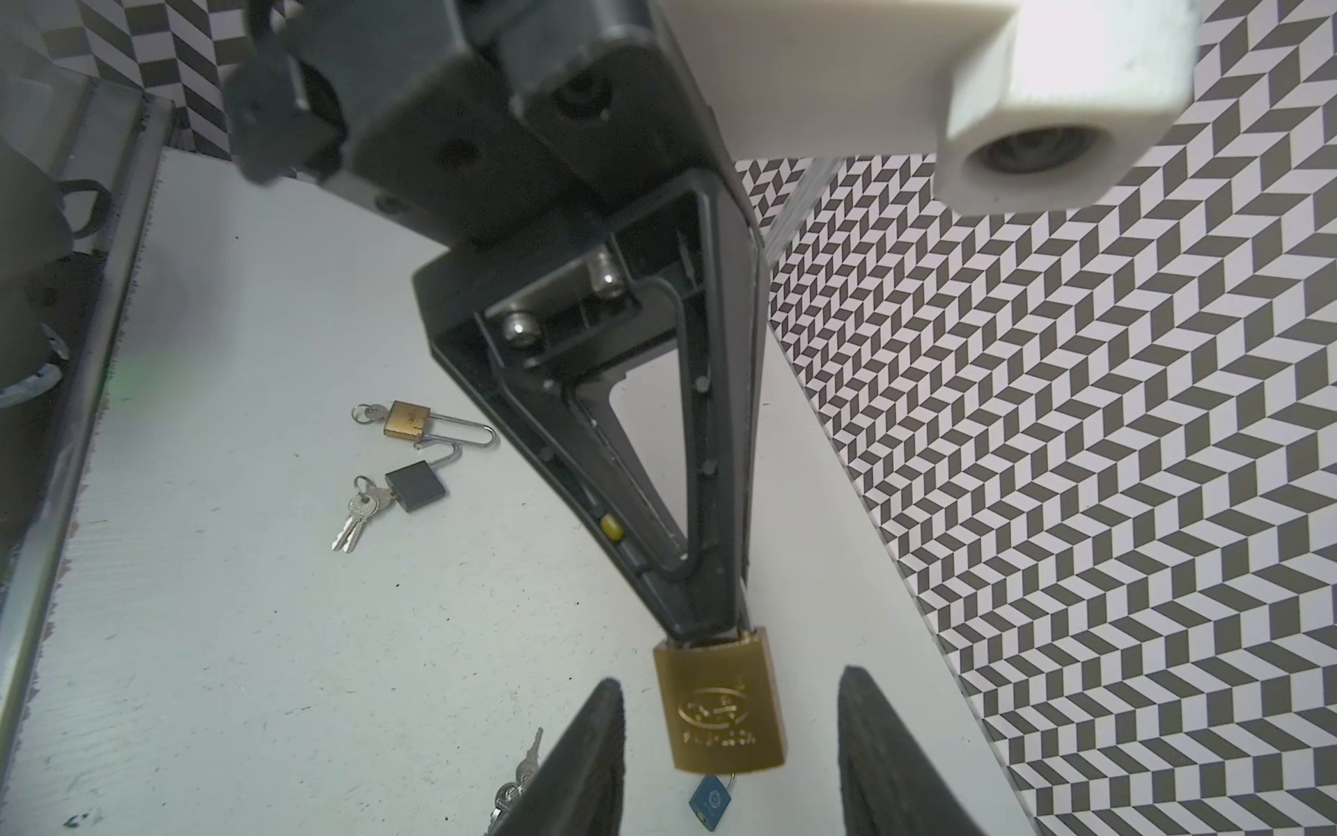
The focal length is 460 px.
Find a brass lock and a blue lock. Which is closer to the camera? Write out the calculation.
Brass lock: pixel (717, 680), depth: about 9.5 cm
Blue lock: pixel (707, 802), depth: about 34.3 cm
Depths: 9.5 < 34.3
Closer: brass lock
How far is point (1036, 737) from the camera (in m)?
0.53
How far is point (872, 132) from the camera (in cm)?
9.9
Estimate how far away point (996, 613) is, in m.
0.57
